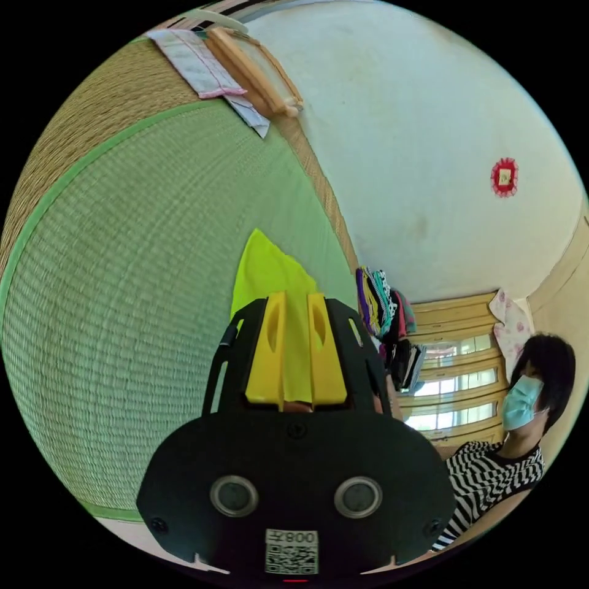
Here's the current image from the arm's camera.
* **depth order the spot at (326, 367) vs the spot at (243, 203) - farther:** The spot at (243, 203).
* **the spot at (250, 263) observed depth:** 23.0cm.
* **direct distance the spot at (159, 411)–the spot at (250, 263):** 20.2cm.
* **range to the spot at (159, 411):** 9.7cm.
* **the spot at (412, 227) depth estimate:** 91.3cm.
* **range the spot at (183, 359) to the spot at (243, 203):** 22.7cm.
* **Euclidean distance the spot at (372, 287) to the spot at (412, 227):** 48.3cm.
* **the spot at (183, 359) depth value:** 13.3cm.
